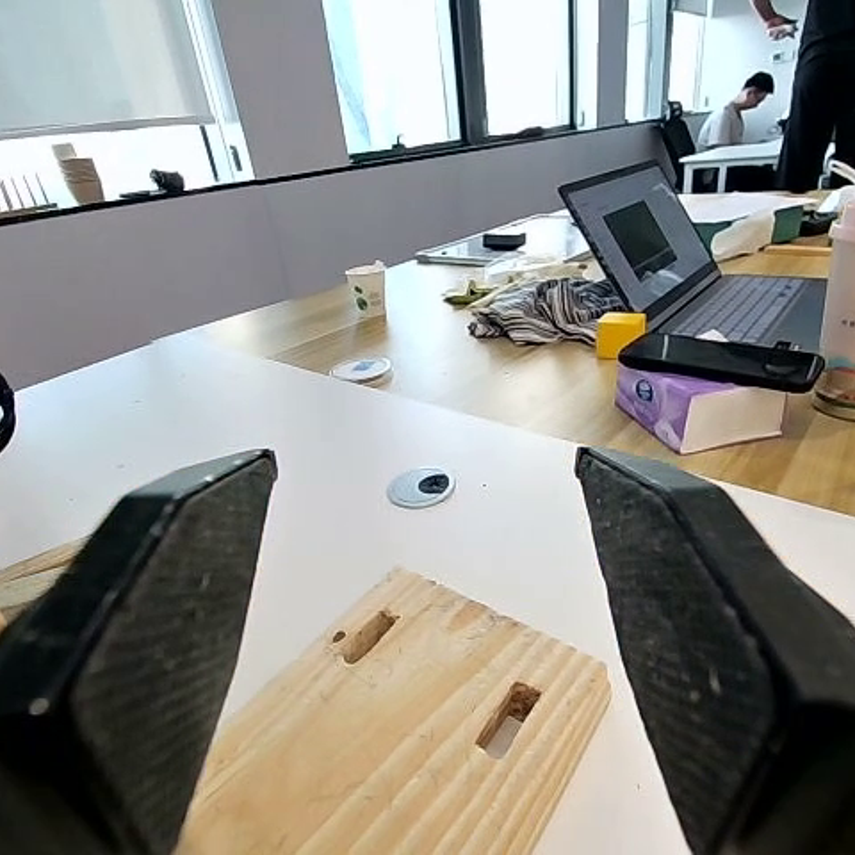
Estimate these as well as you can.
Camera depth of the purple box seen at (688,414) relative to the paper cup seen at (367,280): closer.
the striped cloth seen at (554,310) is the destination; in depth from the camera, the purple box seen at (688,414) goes farther
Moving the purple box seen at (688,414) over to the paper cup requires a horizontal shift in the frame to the left.
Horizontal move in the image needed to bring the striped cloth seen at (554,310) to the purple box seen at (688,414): right.
